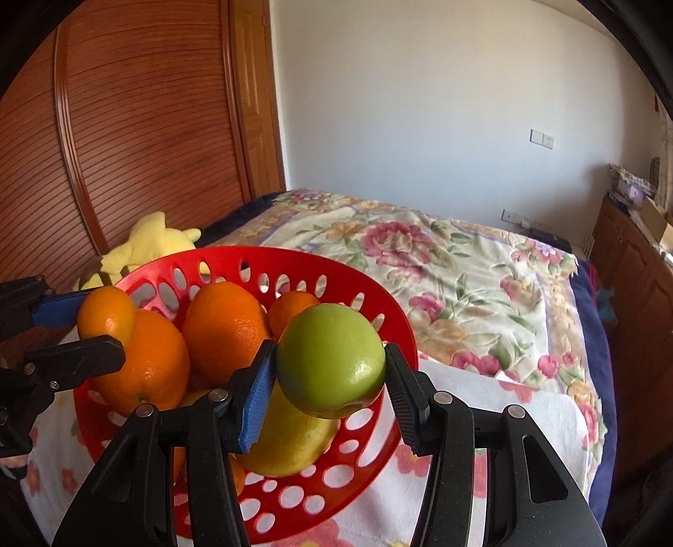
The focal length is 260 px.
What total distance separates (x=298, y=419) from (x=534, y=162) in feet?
6.108

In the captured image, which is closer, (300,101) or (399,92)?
(399,92)

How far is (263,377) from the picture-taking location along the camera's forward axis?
0.091 meters

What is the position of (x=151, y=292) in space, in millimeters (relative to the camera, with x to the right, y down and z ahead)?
(-167, 13, 203)

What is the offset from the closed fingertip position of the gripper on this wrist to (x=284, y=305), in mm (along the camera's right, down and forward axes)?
(-34, -16, 62)

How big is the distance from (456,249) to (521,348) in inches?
17.21

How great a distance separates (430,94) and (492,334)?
148.7 cm

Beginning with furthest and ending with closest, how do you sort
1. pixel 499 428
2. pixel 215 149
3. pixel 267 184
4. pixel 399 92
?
pixel 267 184 > pixel 399 92 > pixel 215 149 > pixel 499 428

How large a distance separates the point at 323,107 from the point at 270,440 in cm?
201.0

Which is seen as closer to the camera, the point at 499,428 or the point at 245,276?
the point at 499,428

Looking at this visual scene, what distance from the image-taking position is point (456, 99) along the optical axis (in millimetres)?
1182

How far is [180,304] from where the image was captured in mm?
221

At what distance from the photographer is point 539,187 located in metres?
1.208

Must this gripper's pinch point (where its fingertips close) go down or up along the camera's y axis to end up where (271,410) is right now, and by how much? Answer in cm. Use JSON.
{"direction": "down", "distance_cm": 3.4}

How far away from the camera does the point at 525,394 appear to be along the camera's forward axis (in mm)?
178

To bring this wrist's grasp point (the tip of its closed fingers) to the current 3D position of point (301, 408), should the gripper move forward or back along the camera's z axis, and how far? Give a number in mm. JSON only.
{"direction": "back", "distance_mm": 33}

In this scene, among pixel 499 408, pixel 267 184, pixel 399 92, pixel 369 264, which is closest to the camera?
pixel 499 408

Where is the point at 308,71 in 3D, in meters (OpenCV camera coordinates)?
(-0.150, -1.516, 1.454)

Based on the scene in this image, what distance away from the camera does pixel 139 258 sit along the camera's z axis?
508 millimetres

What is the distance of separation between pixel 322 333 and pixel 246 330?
10.0 centimetres

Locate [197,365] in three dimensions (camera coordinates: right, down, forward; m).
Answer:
(-0.095, 0.063, 0.164)

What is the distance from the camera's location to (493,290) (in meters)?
0.674

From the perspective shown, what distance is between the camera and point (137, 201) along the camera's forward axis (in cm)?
65.8

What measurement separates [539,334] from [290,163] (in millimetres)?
2105

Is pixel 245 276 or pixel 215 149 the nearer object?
pixel 245 276

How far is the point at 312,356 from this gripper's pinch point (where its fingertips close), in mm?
37

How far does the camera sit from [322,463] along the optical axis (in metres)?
0.124
